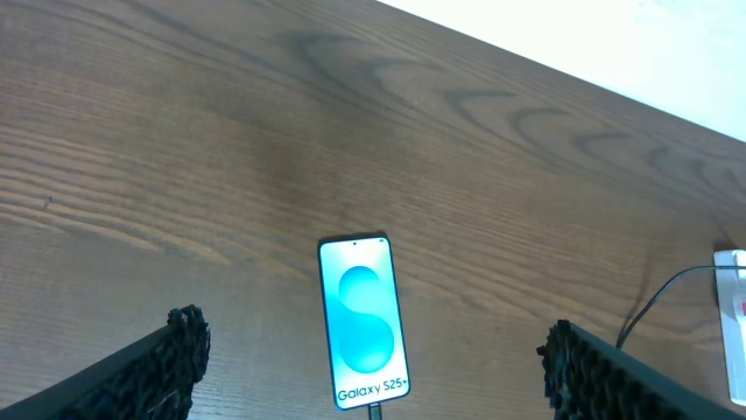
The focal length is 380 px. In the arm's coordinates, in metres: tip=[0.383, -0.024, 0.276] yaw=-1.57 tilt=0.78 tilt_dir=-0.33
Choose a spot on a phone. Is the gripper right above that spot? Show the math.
Phone: at (356, 257)
Where the gripper would land: (279, 323)
Error right in the picture: about 0.069 m
Error up in the picture: about 0.064 m
Picture right, in the arm's axes = (cos(yaw), sin(yaw)) = (cos(-1.57), sin(-1.57)) = (0.001, -1.000)
Picture up, in the arm's axes = (-sin(yaw), cos(yaw)) = (1.000, 0.001)
Move = error right * picture right + error up * picture up = 0.069 * (0.001, -1.000) + 0.064 * (1.000, 0.001) = (0.064, -0.069) m
Goal = tip + move = (0.383, -0.024) + (0.064, -0.069) = (0.447, -0.093) m
Distance to move = sqrt(0.064^2 + (-0.069)^2) = 0.094 m
Lined up (within 0.02 m)? 0.094 >= 0.02, so no
